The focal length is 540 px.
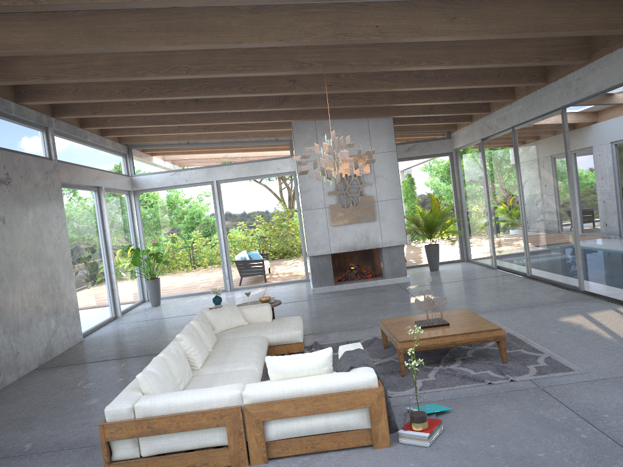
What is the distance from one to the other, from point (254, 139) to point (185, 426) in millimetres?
9969

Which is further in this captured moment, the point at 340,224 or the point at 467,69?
the point at 340,224

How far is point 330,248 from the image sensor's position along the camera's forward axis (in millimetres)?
10966

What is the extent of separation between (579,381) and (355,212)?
22.1 feet

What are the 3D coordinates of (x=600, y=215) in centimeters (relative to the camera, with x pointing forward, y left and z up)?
(1474, -788, 49)

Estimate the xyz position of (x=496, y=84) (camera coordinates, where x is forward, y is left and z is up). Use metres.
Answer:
(7.97, -2.73, 2.20)

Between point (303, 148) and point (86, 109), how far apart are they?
13.3 ft

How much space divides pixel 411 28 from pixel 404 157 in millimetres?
7562

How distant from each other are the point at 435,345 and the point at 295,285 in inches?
300

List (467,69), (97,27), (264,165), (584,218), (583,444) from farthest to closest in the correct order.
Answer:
(584,218)
(264,165)
(467,69)
(97,27)
(583,444)

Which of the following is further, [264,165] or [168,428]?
[264,165]

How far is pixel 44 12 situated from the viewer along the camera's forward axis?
215 inches

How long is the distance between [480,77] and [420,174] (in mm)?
5228

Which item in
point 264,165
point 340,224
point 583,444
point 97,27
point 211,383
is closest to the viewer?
point 583,444

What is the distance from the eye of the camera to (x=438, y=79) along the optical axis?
794 cm

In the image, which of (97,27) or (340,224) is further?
(340,224)

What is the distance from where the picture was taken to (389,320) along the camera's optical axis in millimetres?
6081

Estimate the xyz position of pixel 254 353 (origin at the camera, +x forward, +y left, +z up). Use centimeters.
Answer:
(554, 59, -123)

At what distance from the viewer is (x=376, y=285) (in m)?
11.0

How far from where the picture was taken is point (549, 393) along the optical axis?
434 centimetres

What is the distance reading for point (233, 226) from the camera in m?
13.0

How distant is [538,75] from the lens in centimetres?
798

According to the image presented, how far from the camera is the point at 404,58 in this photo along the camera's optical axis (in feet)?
22.1
